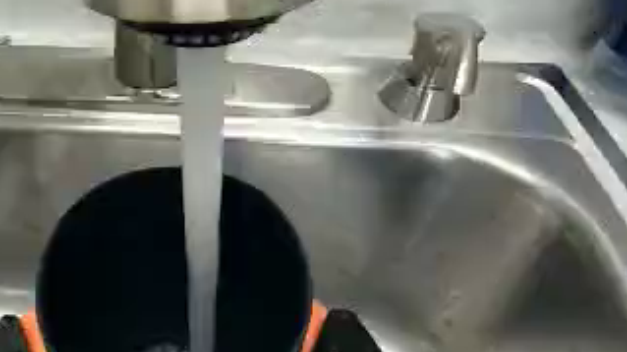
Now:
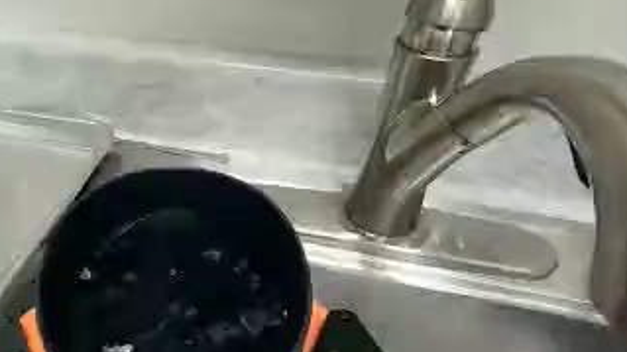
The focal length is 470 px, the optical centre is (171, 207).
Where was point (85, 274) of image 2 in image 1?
moved
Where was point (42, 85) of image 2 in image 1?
out of view
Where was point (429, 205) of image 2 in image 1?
hidden
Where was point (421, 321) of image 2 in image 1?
hidden
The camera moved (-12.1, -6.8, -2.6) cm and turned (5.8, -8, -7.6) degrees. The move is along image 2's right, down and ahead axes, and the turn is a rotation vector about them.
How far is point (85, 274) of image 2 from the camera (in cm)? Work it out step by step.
Same point in image 1: it moved, so can't triangulate
Depth ≈ 14.7 cm
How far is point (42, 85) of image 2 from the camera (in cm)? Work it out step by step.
Same point in image 1: out of view, so can't triangulate
Depth ≈ 49.2 cm
